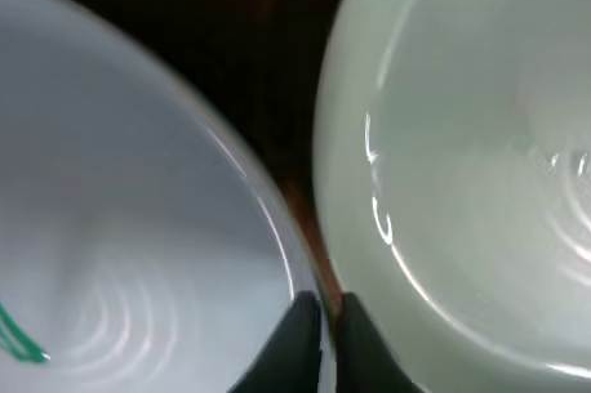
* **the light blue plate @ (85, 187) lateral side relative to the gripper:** left
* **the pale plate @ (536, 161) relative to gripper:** 5.6 cm to the right, 2.5 cm up, 2.8 cm forward
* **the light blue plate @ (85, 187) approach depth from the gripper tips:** 2.5 cm
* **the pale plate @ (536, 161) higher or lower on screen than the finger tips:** higher
